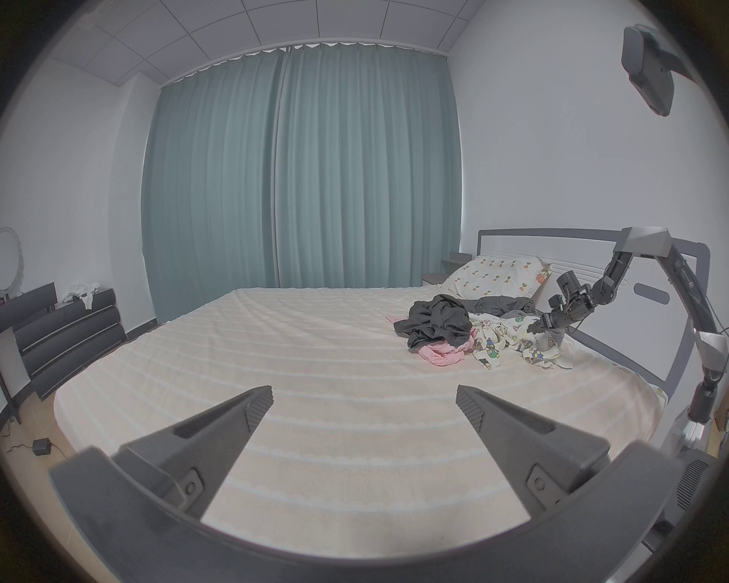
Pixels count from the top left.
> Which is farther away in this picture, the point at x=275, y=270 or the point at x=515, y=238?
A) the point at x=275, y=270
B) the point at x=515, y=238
A) the point at x=275, y=270
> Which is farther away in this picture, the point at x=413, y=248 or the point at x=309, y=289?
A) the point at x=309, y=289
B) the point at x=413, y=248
B) the point at x=413, y=248
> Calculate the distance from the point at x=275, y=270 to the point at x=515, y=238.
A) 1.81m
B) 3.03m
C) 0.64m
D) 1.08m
A) 1.81m
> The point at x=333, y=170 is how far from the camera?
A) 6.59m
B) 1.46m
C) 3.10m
B) 1.46m
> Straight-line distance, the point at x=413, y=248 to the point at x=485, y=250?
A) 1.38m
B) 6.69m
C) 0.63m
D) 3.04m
C) 0.63m
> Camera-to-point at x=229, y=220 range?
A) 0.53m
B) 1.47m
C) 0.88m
B) 1.47m
